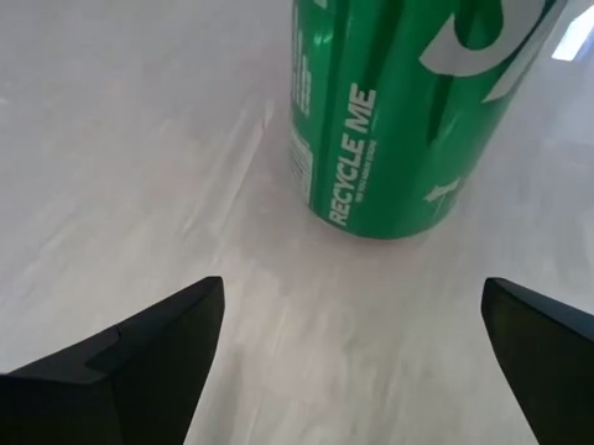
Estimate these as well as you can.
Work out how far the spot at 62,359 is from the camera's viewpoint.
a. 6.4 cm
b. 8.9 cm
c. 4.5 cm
a.
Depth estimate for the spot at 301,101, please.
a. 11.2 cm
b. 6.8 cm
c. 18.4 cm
a.
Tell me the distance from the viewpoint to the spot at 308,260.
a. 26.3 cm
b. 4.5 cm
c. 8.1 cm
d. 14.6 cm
d.
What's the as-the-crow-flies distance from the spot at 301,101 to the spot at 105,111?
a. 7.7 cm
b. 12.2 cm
b.
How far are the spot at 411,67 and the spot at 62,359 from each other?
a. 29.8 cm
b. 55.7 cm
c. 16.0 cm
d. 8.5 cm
d.
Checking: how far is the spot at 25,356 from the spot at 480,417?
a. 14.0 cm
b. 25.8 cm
a.
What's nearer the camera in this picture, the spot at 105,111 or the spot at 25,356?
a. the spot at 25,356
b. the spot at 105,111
a.
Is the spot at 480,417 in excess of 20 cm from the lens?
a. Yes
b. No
b.
